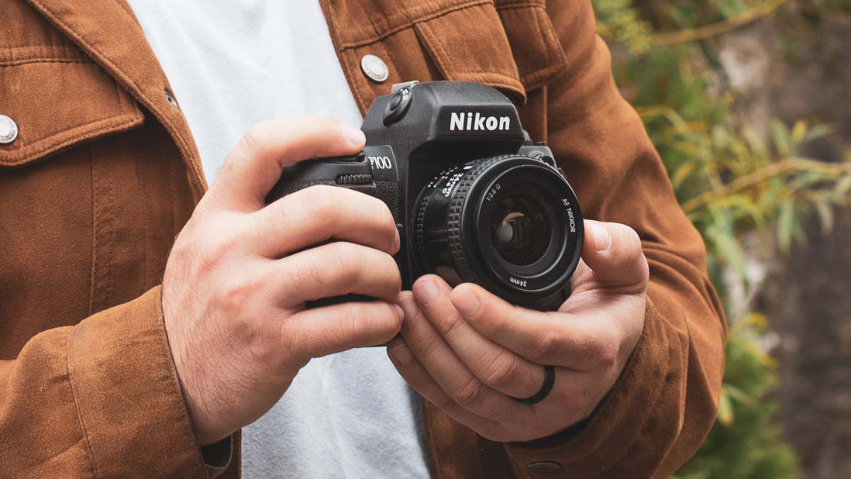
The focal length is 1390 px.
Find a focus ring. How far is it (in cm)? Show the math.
Position in the image: (459, 216)
Edge pixels: (459, 276), (479, 162)
Size in the image = sqrt((479 - 459)^2 + (276 - 162)^2) = 116 px
Real size ≈ 4.7 cm
Distance = focal length * real size / size in the image = 1390 * 4.7 / 116 = 56.3 cm
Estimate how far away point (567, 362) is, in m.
0.580
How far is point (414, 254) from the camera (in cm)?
59.0
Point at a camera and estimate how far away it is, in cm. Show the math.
Position in the image: (463, 191)
Edge pixels: (361, 127), (578, 262)
Size in the image = sqrt((578 - 361)^2 + (262 - 127)^2) = 256 px
Real size ≈ 10.8 cm
Distance = focal length * real size / size in the image = 1390 * 10.8 / 256 = 58.6 cm
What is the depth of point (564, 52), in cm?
74.6
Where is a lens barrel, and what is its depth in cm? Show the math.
Position in the image: (501, 227)
Edge pixels: (417, 211), (580, 244)
Size in the image = sqrt((580 - 417)^2 + (244 - 211)^2) = 166 px
Real size ≈ 7.0 cm
Distance = focal length * real size / size in the image = 1390 * 7.0 / 166 = 58.6 cm
